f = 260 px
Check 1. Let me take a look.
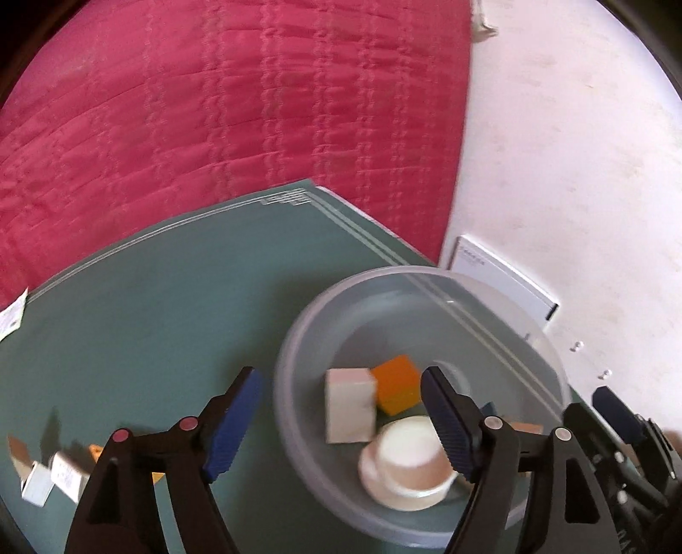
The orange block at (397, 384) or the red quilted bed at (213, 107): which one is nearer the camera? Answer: The orange block
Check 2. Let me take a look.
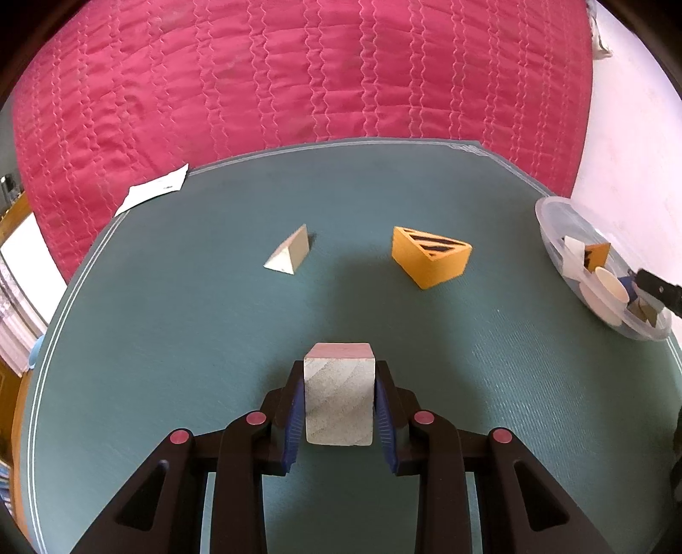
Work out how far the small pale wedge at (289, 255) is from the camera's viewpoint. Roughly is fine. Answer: Approximately 7 inches
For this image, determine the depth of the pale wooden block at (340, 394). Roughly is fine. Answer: Approximately 4 inches
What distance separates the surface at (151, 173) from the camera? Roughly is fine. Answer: Approximately 15 inches
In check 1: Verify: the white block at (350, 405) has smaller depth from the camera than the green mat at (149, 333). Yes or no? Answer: Yes
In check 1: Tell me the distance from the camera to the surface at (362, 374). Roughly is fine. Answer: Approximately 6 inches
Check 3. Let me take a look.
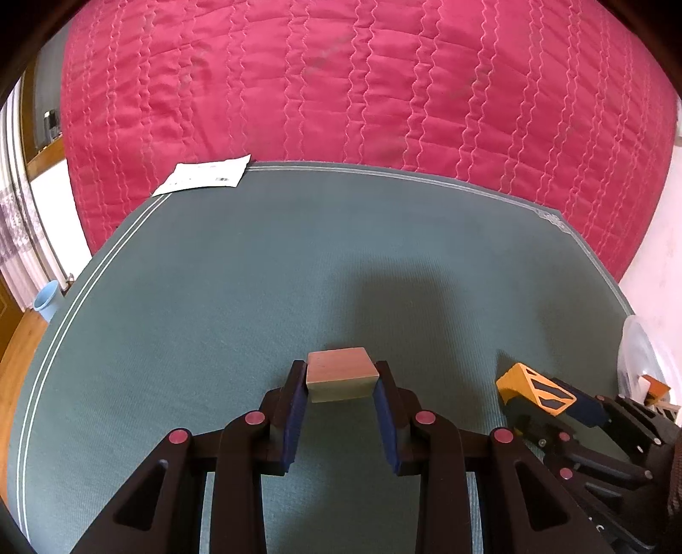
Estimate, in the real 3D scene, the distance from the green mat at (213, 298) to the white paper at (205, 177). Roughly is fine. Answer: Approximately 10 inches
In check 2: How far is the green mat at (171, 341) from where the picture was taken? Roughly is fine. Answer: Approximately 6 inches
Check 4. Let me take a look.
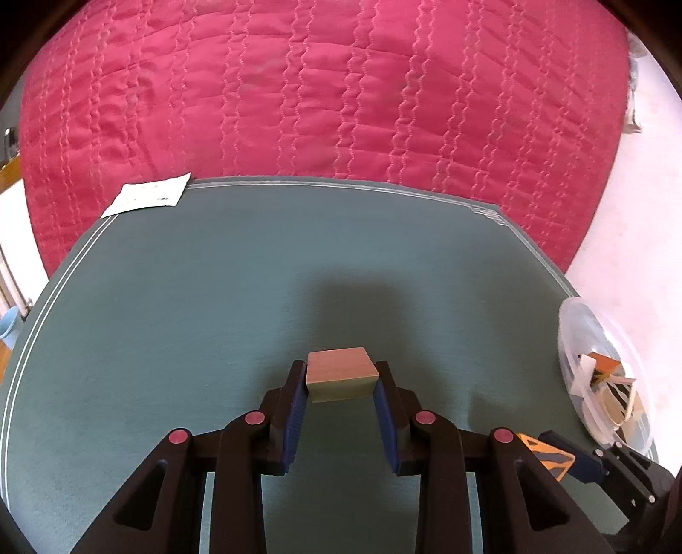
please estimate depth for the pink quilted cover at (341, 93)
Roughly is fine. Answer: Approximately 13 inches
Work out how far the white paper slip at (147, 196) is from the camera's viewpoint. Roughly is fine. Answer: Approximately 12 inches
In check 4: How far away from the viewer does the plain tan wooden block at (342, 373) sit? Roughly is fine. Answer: Approximately 4 inches
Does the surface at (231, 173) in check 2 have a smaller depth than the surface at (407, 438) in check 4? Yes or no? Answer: No
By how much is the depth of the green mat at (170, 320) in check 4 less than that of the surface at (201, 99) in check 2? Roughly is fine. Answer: 6 inches
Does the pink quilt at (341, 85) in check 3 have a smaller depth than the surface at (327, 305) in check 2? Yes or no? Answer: No
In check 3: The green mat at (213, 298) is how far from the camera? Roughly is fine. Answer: Approximately 7 inches
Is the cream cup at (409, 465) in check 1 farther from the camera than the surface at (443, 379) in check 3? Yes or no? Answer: No
